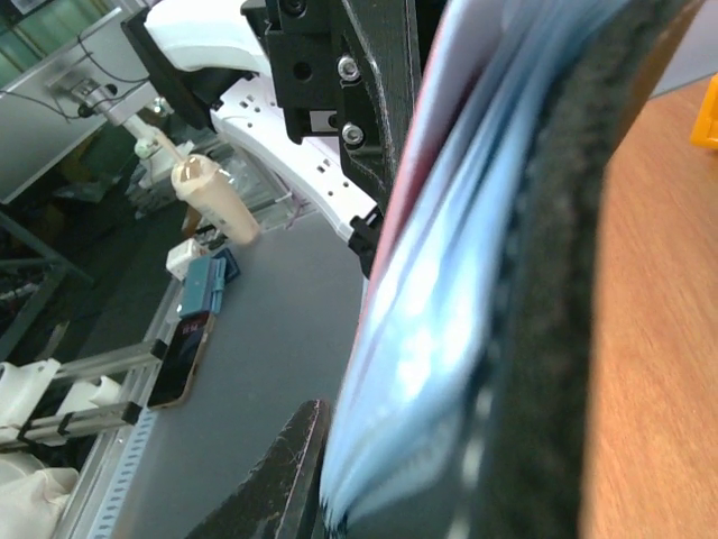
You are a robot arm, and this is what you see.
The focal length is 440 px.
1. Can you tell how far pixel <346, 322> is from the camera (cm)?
58cm or so.
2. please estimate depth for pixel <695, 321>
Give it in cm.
Its depth is about 38cm.
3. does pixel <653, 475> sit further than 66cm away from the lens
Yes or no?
no
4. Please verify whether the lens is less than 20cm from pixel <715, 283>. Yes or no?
no
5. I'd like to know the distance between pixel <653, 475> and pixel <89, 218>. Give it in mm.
They're about 5448mm apart.
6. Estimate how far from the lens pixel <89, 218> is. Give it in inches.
187in, roughly.
